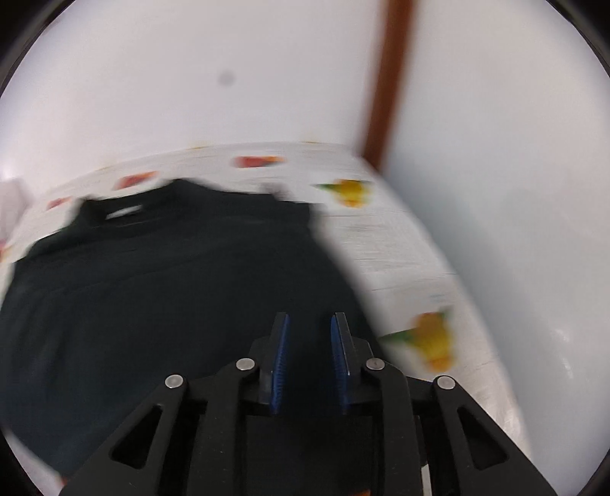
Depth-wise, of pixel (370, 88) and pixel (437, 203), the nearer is pixel (437, 203).
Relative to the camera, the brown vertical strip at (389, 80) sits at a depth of 40.3 centimetres.
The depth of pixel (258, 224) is 26.3 centimetres.
